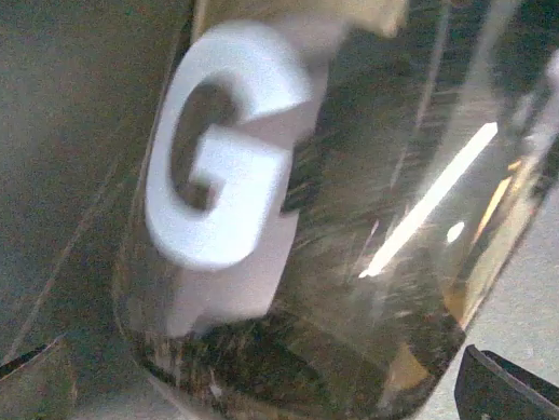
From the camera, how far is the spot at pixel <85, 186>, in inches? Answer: I'd estimate 4.2 inches.
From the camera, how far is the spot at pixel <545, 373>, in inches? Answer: I'd estimate 6.9 inches.
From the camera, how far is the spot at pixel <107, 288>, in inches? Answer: I'd estimate 4.3 inches.
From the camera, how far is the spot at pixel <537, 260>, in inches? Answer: I'd estimate 6.8 inches.
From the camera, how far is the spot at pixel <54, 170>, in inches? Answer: I'd estimate 4.1 inches.
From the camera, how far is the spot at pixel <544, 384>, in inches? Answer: I'd estimate 2.9 inches.
